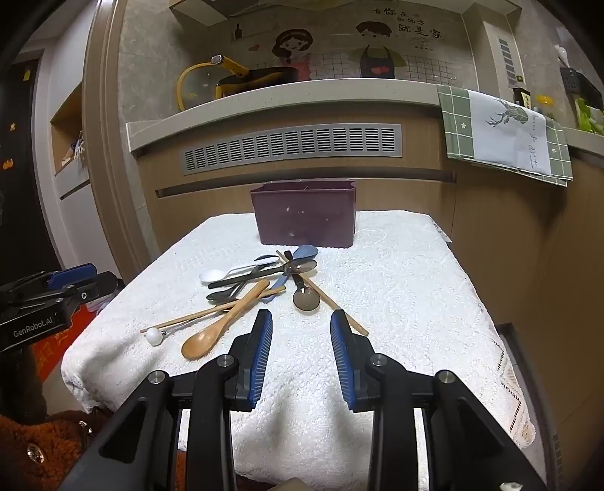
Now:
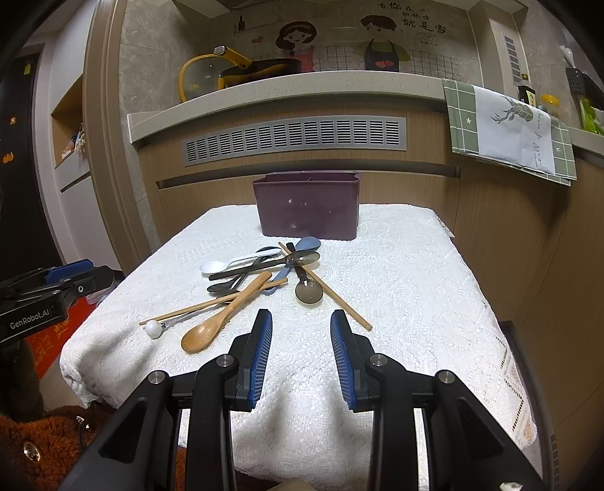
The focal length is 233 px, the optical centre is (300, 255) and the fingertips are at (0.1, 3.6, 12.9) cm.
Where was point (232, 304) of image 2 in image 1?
[231, 311]
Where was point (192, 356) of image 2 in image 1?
[193, 363]
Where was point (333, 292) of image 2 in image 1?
[330, 299]
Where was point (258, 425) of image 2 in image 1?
[256, 429]
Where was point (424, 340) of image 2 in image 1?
[420, 345]
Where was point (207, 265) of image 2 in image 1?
[206, 273]
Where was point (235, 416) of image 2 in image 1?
[235, 421]
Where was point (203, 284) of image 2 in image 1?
[202, 292]
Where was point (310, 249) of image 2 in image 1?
[307, 257]
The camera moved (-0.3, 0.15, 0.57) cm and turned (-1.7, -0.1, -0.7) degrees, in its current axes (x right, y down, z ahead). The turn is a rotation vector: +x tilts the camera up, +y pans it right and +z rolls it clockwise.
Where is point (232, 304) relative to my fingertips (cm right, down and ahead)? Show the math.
Same point in image 1: (231, 311)
Lens distortion: small
Without the rotation = (231, 311) rotated by (1.7, 0.1, 0.7) degrees = (231, 303)
Disparity in x = 231 - 232 = -1 px, too small to triangulate
Depth by eye ≈ 25.7 cm
Right of the camera ≈ -7.9 cm
Down from the camera ≈ 5.6 cm
Offset = (right, down, depth) - fingertips = (-7.9, 5.6, 25.7) - (0.1, 3.6, 12.9) = (-8.0, 2.0, 12.8) cm
Between the fingers? no
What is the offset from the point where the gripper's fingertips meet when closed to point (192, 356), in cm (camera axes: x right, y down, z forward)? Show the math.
Same point in image 1: (193, 363)
Lens distortion: too large to triangulate
Depth by eye ≈ 20.7 cm
Right of the camera ≈ -11.3 cm
Down from the camera ≈ 10.5 cm
Offset = (right, down, depth) - fingertips = (-11.3, 10.5, 20.7) - (0.1, 3.6, 12.9) = (-11.4, 6.9, 7.8) cm
Between the fingers? no
